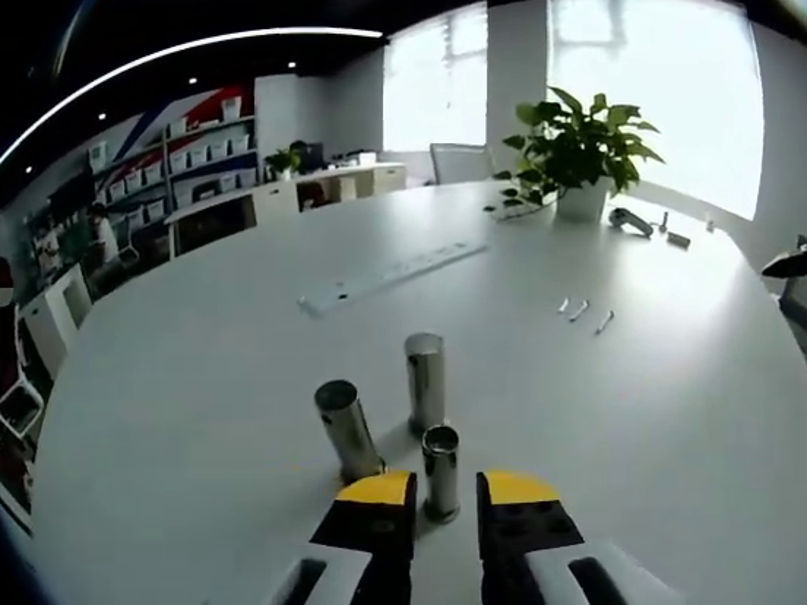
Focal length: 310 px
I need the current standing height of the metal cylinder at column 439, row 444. Roughly 0.061 m
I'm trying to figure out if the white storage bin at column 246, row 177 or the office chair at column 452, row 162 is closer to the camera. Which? The office chair
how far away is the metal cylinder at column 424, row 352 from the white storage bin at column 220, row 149 Roughly 4.922 m
